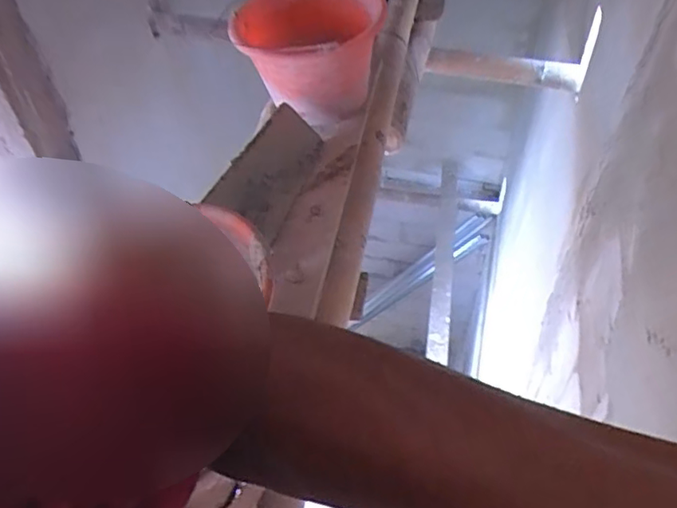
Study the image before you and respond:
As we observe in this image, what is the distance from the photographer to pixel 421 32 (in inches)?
55.37

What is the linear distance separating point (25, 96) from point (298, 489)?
125.2 centimetres

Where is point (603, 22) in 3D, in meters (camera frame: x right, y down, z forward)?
(0.578, -0.505, 1.280)

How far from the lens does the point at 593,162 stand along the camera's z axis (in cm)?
104.7

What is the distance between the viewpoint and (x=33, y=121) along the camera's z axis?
4.269ft

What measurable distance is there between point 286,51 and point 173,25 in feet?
3.94

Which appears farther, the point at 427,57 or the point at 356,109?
the point at 427,57

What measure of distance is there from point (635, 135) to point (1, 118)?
117.5 cm

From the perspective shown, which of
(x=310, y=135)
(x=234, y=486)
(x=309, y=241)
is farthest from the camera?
(x=310, y=135)

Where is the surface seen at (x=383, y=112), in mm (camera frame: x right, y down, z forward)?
(85, -266, 1114)

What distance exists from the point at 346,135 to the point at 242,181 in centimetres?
23.9

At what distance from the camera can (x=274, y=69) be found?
91.8 centimetres

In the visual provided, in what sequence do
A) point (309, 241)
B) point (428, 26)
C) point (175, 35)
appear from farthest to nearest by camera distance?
1. point (175, 35)
2. point (428, 26)
3. point (309, 241)

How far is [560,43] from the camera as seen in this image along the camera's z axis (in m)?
1.78

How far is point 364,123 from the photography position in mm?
1045

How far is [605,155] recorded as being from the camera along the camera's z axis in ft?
3.24

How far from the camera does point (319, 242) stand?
870mm

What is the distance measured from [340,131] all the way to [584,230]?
460mm

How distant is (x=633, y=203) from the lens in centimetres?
77.0

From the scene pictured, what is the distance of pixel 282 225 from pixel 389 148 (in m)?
0.41

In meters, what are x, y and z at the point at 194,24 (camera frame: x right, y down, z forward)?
(-0.450, -0.721, 1.883)

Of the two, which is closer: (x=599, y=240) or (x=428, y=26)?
(x=599, y=240)

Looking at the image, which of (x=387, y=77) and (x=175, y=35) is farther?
(x=175, y=35)
